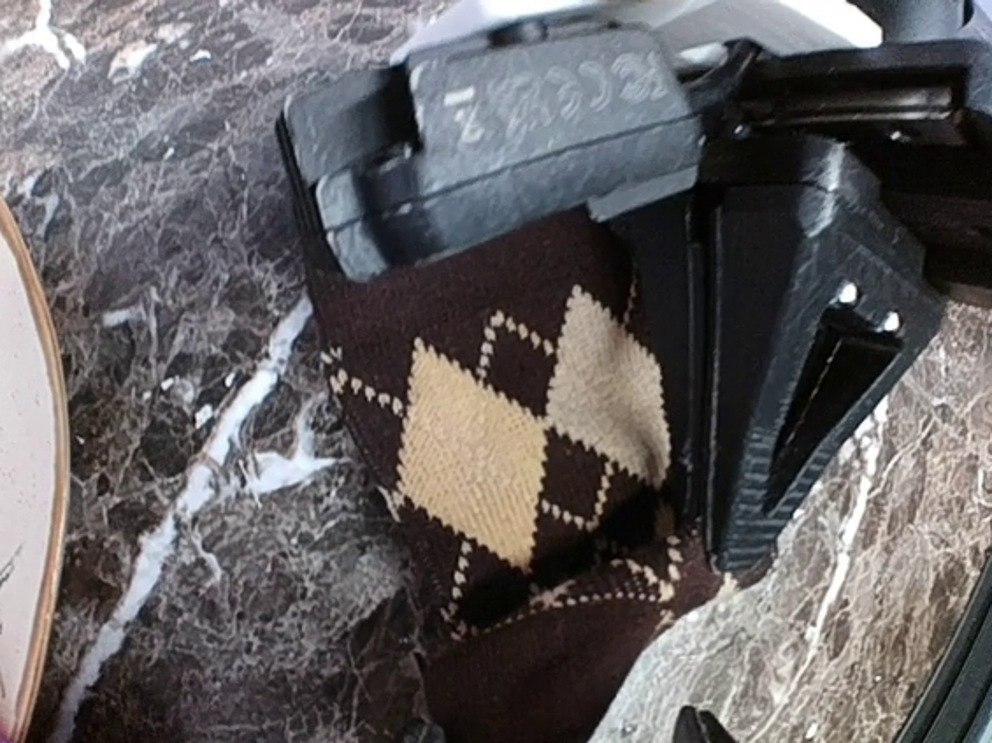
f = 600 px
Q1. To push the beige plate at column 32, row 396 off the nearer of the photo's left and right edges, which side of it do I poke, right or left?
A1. right

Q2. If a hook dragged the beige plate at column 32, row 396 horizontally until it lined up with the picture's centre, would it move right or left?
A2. right

